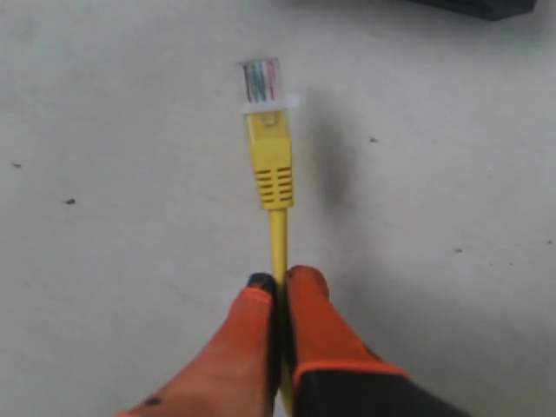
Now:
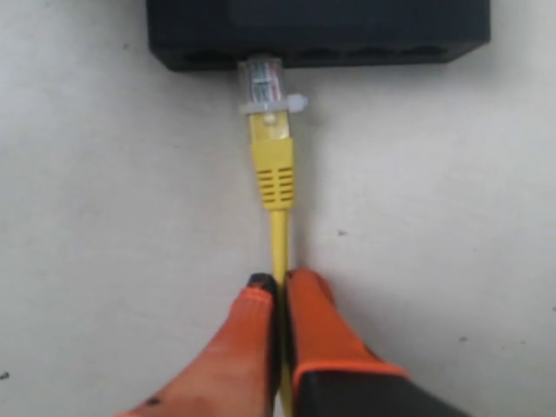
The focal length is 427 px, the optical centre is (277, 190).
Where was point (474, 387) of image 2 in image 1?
[457, 292]
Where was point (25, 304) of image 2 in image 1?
[94, 147]
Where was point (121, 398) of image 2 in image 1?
[162, 238]
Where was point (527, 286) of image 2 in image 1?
[529, 217]
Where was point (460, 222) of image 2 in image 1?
[484, 149]
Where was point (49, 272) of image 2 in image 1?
[117, 124]
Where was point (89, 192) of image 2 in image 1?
[157, 60]
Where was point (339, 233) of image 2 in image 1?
[370, 138]
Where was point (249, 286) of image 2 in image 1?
on the gripper
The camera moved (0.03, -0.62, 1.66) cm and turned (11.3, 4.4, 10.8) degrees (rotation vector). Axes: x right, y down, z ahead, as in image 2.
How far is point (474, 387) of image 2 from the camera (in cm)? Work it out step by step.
Same point in image 1: (457, 292)
Lens distortion: small
With the camera's turn undone = (457, 292) rotated by (-11.3, -4.4, -10.8) degrees = (453, 347)
Shift in y = 347 - 387 = -40 px
Pixels from centre = 347 - 190 = 157 px
Depth = (focal length * move down - pixels from centre * move ahead) / shift = (427 * (-0.62) - 157 * 1.66) / (-40) = (-264.74 - 260.62) / (-40) = -525.36 / (-40) = 13.1 cm
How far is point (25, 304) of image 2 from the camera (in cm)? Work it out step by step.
Same point in image 1: (94, 147)
Lens distortion: small
With the camera's turn undone = (94, 147) rotated by (-11.3, -4.4, -10.8) degrees = (55, 271)
Shift in y = 271 - 304 = -33 px
Pixels from centre = 271 - 190 = 81 px
Depth = (focal length * move down - pixels from centre * move ahead) / shift = (427 * (-0.62) - 81 * 1.66) / (-33) = (-264.74 - 134.46) / (-33) = -399.2 / (-33) = 12.1 cm
